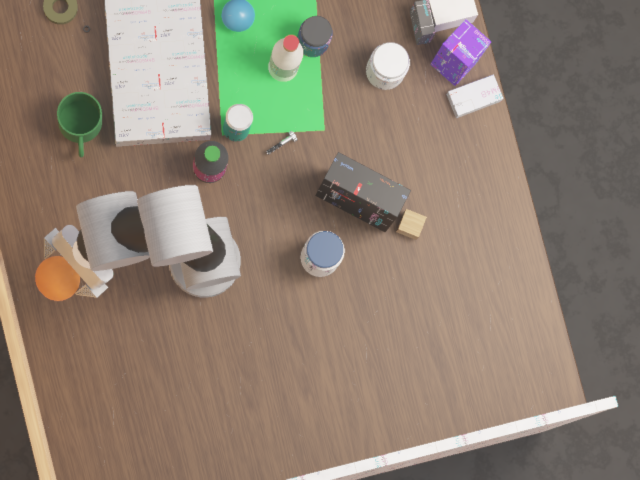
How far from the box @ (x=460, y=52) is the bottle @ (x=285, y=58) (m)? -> 0.34 meters
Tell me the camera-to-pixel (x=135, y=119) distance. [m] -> 4.89 meters
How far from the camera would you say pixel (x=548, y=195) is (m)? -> 5.62 meters
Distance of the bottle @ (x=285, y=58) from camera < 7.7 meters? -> yes
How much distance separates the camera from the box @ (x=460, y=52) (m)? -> 4.82 meters
